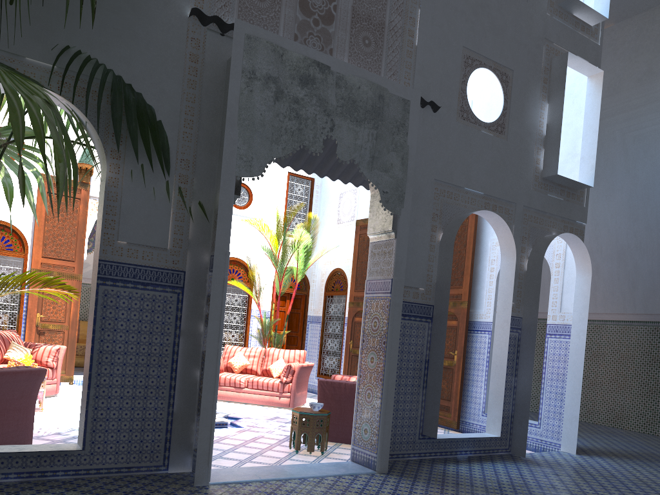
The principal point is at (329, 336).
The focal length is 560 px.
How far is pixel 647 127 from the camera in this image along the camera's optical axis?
689 centimetres

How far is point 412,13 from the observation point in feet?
12.5

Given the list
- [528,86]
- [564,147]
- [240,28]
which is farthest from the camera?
[564,147]

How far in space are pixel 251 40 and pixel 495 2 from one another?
232 cm

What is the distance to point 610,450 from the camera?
519 cm

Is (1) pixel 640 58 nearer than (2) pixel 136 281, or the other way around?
(2) pixel 136 281

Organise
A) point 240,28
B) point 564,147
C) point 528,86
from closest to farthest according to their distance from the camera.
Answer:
point 240,28 < point 528,86 < point 564,147

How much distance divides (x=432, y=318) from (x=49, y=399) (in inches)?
165

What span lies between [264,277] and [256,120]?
216 inches

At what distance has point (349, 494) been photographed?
2.97 meters

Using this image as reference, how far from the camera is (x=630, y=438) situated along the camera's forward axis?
6.09m

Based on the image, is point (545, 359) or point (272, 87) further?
point (545, 359)

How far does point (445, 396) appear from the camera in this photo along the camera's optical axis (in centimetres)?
612

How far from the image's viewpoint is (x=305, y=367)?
22.2 ft

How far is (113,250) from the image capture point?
2882mm

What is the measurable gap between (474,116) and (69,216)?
5047 mm

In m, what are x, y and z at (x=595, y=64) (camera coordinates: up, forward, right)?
(2.36, 4.90, 2.30)

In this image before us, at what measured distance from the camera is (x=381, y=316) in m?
3.57

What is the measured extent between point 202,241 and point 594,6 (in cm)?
414

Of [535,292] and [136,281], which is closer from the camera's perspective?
[136,281]

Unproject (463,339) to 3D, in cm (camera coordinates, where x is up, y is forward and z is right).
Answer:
(-3, 592, 140)

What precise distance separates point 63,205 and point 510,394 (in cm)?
561

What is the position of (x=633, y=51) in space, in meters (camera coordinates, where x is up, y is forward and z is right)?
(3.60, 7.11, 3.82)
